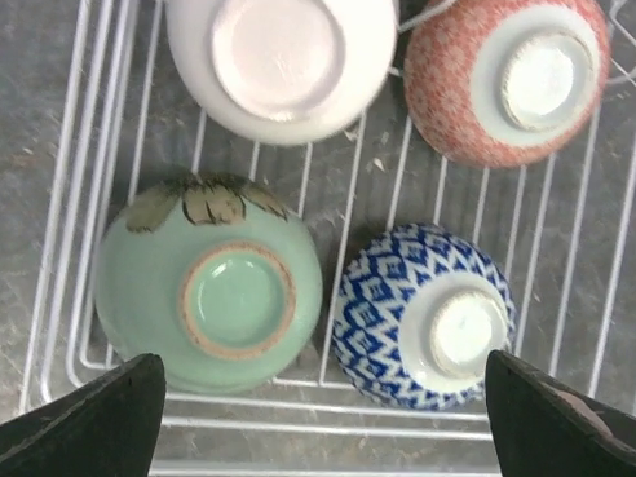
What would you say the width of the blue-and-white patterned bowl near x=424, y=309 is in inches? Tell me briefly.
About 4.0 inches across.
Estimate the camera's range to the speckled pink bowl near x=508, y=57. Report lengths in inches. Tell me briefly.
About 10.7 inches.
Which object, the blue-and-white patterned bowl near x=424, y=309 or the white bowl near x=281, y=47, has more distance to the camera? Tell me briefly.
The blue-and-white patterned bowl sits farther back.
